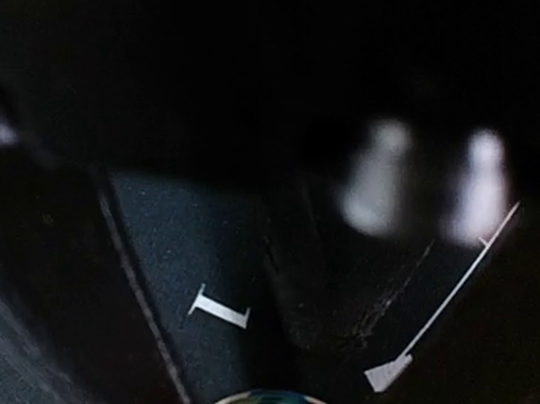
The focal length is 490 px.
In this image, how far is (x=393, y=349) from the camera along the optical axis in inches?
4.40

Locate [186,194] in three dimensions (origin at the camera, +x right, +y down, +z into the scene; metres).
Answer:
(-0.020, -0.002, 0.117)

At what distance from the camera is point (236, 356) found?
106mm

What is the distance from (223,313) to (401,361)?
0.04 m

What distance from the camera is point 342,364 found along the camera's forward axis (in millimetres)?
109

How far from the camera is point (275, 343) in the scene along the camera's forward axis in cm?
10.9

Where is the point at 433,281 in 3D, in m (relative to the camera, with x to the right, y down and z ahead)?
(0.041, 0.021, 0.119)

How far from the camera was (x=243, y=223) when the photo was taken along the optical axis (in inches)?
4.63

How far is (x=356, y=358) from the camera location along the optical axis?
11.0 cm

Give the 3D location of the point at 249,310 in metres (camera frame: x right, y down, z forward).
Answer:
(-0.005, 0.025, 0.111)

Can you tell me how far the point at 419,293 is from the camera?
118 mm

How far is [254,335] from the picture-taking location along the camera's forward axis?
0.357ft

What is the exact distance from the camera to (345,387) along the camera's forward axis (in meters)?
0.11
